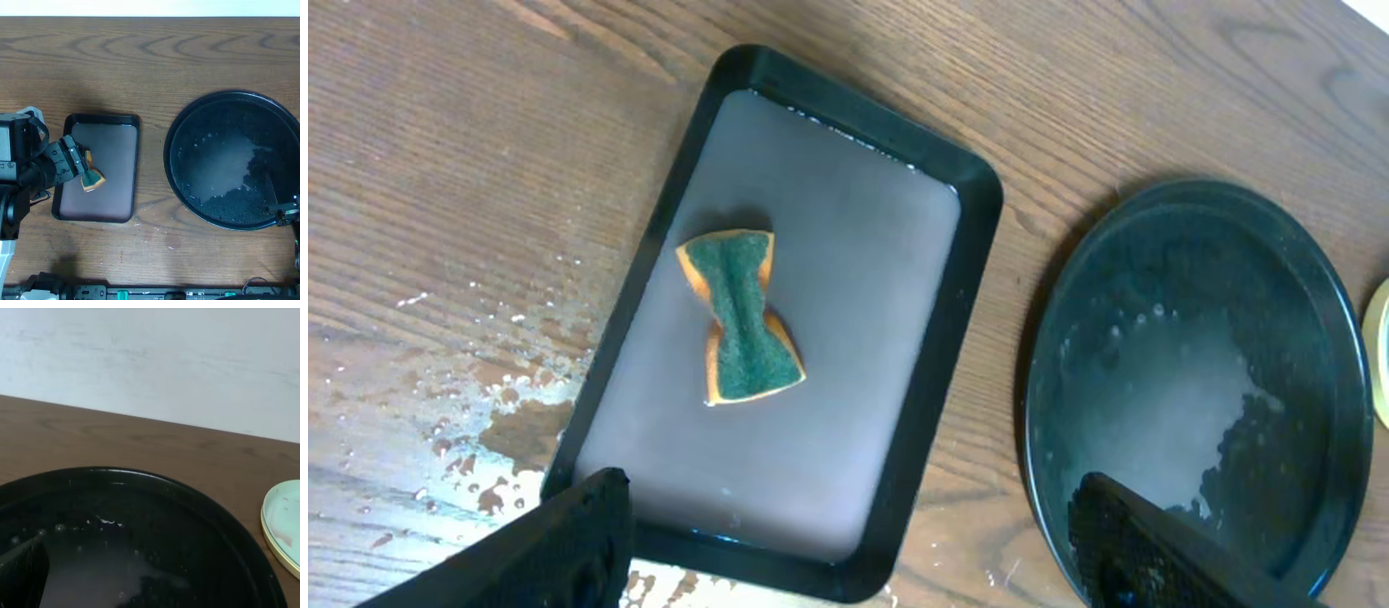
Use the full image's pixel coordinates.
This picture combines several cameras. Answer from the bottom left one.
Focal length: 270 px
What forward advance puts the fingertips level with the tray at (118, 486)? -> 257 millimeters
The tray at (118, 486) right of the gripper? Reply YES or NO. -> NO
